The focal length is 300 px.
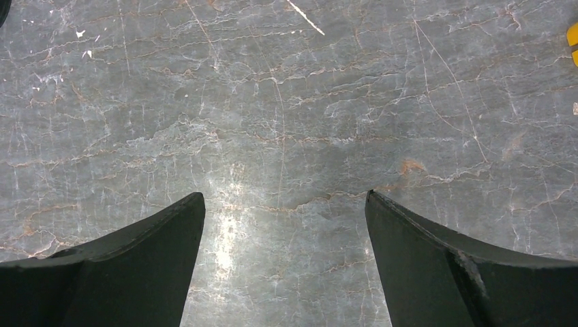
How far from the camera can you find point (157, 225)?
98 mm

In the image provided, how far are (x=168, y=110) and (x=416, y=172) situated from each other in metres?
0.23

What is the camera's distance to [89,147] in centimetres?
29.8

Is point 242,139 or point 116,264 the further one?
point 242,139

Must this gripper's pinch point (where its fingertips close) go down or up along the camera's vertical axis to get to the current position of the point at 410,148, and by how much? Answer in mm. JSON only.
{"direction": "up", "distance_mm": 29}

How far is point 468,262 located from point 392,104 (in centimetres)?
19.5

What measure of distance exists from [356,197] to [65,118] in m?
0.31

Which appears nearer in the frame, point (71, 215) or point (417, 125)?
point (417, 125)

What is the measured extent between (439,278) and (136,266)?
0.08 metres

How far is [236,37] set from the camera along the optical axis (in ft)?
0.89

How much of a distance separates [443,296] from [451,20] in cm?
23.7

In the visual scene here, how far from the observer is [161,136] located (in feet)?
0.93

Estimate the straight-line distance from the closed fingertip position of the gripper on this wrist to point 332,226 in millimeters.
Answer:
112

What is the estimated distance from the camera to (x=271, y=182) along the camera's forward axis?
259mm

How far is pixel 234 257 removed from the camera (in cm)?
26.4

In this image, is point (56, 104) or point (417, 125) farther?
point (56, 104)

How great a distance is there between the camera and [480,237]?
0.23 m

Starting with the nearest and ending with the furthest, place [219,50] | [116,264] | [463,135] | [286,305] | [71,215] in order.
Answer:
1. [116,264]
2. [463,135]
3. [286,305]
4. [219,50]
5. [71,215]

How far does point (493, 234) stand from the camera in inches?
8.81

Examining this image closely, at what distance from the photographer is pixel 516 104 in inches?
8.80

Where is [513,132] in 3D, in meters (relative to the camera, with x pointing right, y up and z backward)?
(0.173, 0.024, -0.223)

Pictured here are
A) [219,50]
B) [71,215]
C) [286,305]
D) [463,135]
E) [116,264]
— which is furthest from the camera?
[71,215]

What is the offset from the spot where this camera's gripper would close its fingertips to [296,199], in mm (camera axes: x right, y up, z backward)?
(9, -14, -105)

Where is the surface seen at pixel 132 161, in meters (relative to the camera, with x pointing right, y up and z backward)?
(-0.152, 0.003, -0.288)

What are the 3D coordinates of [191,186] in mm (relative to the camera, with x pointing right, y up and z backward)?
(-89, -20, -274)

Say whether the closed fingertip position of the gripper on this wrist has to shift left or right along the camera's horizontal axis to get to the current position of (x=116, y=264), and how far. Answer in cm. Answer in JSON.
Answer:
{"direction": "left", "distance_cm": 4.1}

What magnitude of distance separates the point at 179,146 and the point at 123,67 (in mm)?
103
